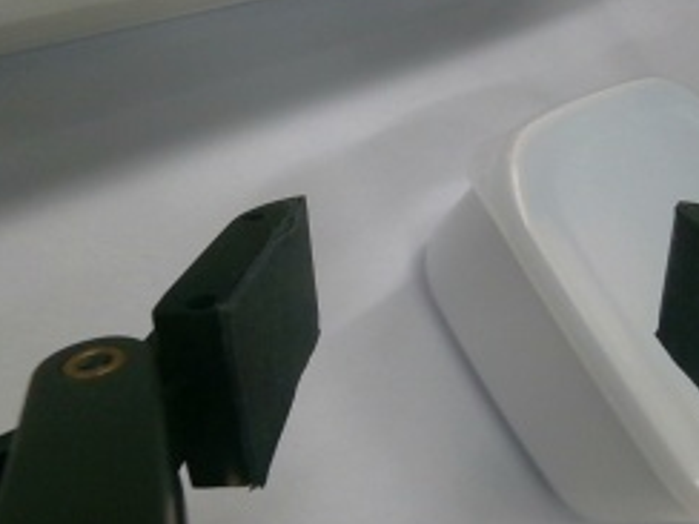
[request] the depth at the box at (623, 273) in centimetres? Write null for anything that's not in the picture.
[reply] around 15.1 centimeters
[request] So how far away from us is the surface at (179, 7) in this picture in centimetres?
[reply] around 20.5 centimeters
